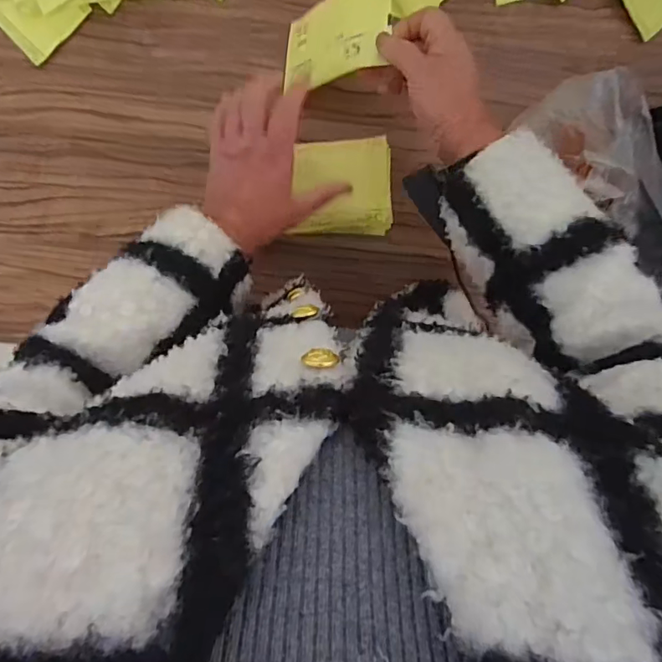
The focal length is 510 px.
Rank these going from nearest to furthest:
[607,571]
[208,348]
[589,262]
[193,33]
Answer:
[607,571] < [208,348] < [589,262] < [193,33]

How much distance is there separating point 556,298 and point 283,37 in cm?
41.5

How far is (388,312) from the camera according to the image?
15.05 inches

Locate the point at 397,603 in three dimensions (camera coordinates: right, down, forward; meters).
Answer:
(0.023, 0.094, 0.184)

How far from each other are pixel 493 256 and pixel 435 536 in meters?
0.248

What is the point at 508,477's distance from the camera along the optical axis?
7.96 inches

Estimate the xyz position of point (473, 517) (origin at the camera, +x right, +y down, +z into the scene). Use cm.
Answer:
(5.1, 6.6, 18.8)

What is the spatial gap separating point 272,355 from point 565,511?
17.0cm

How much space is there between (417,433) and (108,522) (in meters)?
0.125

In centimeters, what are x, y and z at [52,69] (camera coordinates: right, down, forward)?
(-31.4, -29.5, 54.7)

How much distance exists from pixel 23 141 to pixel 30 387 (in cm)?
37.4

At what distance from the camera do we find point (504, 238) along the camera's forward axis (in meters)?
0.363

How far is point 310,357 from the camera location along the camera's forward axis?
27.7cm

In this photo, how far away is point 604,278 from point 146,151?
19.53 inches

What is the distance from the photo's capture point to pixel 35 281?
59.6 centimetres

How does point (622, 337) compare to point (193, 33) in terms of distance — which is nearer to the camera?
point (622, 337)

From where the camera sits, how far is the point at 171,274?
387 millimetres

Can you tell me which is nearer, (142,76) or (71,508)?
(71,508)

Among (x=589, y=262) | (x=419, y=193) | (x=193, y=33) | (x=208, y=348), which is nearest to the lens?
(x=208, y=348)

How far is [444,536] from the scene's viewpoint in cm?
18.2

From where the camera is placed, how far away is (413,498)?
198 millimetres

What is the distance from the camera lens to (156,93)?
1.822 feet

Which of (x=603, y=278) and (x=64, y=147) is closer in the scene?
(x=603, y=278)
